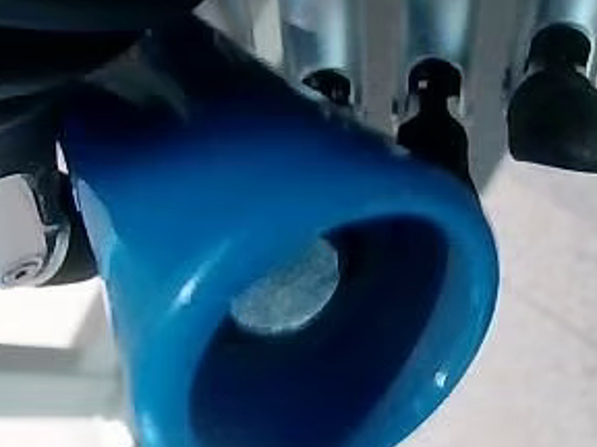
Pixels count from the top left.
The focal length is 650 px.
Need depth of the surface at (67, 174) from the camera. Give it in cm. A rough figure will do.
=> 8
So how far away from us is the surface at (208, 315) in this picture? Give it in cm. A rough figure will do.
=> 6
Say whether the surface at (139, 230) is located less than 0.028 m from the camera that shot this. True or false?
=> false
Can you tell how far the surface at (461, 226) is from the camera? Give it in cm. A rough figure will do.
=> 7
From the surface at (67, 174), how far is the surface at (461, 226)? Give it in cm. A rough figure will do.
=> 5
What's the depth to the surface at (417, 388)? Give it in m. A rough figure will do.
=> 0.08
